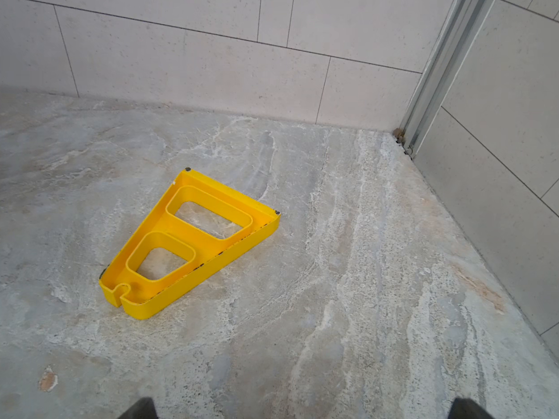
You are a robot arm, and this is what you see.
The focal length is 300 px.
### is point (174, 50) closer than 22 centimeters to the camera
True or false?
false

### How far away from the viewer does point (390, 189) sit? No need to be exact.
It's 35 centimeters away.

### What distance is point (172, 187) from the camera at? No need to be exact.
Around 27 centimeters.

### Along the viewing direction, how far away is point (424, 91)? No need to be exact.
Approximately 44 centimeters.

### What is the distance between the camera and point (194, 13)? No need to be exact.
Depth: 38 centimeters.

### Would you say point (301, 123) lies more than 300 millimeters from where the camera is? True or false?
true

